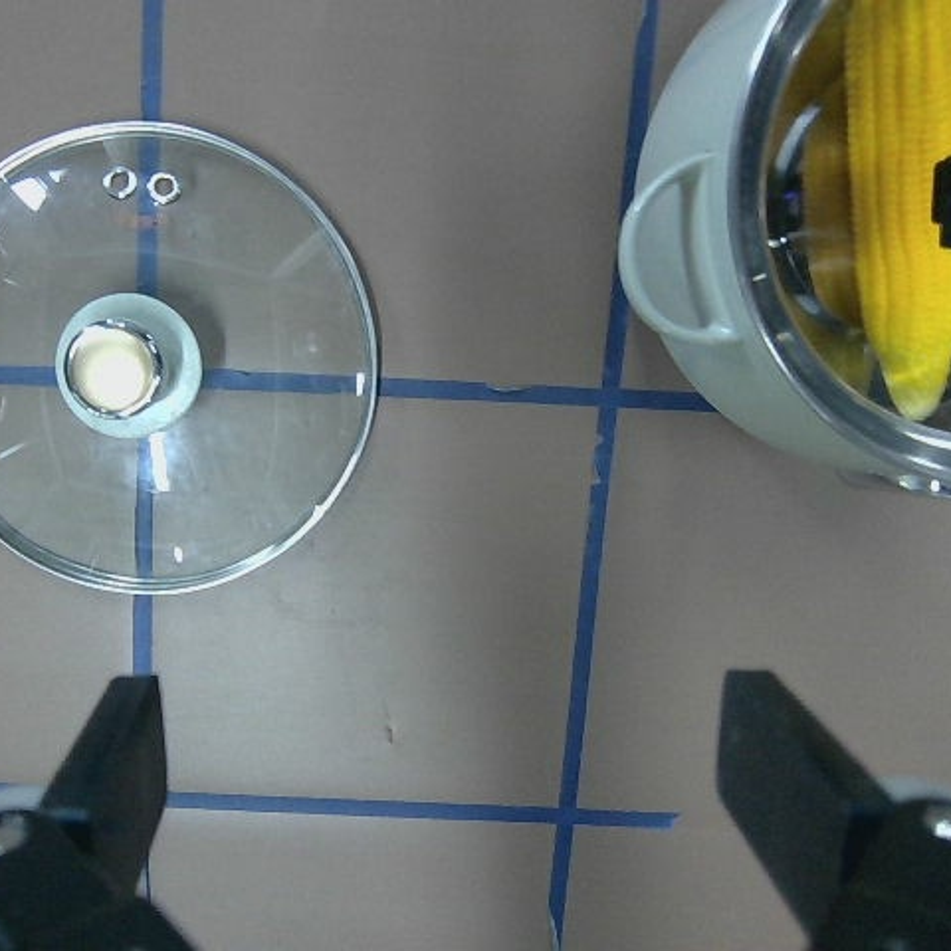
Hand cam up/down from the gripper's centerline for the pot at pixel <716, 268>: up
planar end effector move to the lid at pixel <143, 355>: left: 0.120m and up: 0.037m
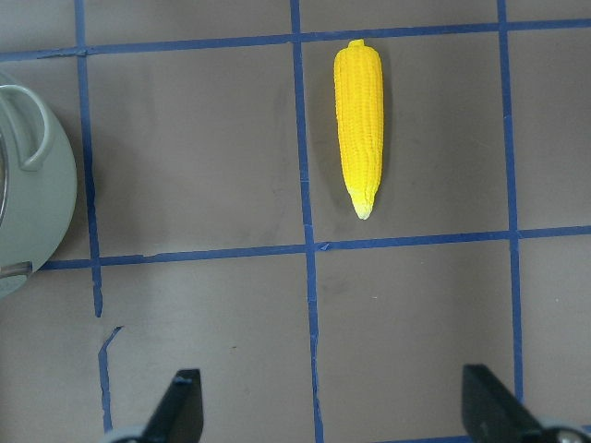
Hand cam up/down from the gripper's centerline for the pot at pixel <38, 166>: up
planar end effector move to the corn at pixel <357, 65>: right: 0.048m and up: 0.190m
